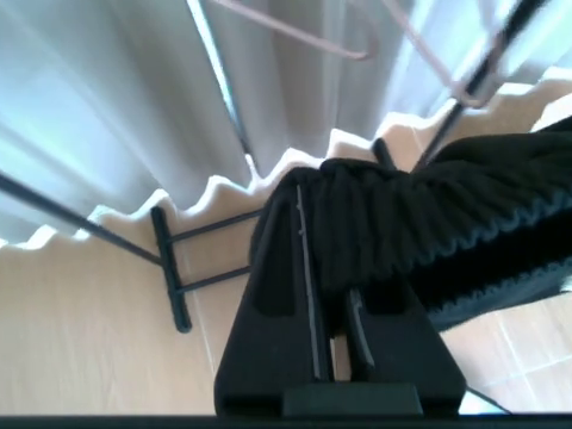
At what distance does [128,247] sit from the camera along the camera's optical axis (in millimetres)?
918

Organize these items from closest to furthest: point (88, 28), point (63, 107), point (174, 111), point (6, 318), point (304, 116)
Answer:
1. point (88, 28)
2. point (63, 107)
3. point (174, 111)
4. point (304, 116)
5. point (6, 318)

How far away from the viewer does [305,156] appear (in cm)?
128.2

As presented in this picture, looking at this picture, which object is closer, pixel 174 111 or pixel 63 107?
pixel 63 107

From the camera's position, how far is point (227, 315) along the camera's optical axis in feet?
3.84

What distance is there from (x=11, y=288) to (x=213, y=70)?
3.391 ft

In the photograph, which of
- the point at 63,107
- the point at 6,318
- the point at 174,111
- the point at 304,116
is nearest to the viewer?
the point at 63,107

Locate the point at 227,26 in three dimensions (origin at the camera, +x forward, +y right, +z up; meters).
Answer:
(0.622, -0.095, 0.301)

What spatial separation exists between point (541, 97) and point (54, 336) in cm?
178.3

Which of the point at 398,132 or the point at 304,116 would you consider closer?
the point at 304,116

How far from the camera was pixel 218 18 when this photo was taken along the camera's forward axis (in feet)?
1.98

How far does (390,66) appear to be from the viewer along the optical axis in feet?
3.01

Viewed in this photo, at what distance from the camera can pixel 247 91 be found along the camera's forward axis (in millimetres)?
806

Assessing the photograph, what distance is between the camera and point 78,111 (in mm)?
749

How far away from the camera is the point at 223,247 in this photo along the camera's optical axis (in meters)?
1.23

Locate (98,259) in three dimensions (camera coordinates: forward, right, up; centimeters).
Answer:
(124.6, -60.2, -14.3)

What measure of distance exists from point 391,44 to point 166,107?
0.51 meters

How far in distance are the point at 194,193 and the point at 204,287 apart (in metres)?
0.29

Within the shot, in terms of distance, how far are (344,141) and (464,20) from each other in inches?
20.36

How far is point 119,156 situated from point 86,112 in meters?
0.21

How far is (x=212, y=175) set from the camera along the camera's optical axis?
4.134 feet

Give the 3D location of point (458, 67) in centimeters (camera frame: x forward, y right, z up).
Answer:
(102.8, 45.6, 39.1)
